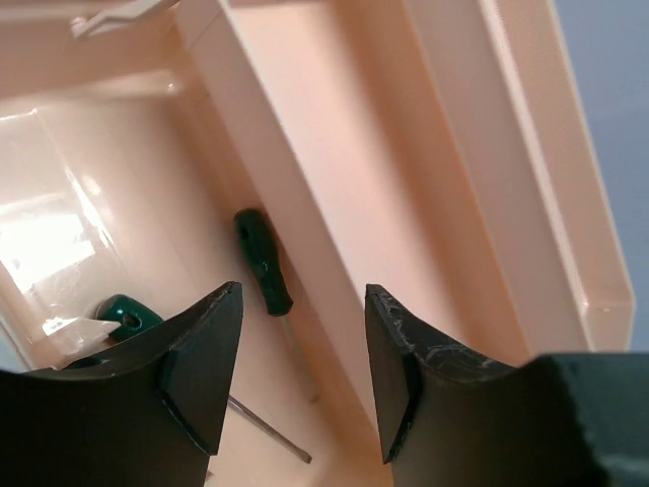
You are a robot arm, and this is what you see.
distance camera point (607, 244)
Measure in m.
about 0.390 m

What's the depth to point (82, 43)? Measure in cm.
about 22.8 cm

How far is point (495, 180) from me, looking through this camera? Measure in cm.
about 26.6 cm

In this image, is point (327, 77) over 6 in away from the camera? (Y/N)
Y

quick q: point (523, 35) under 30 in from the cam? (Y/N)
Y

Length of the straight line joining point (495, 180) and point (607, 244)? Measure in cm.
about 21.3 cm

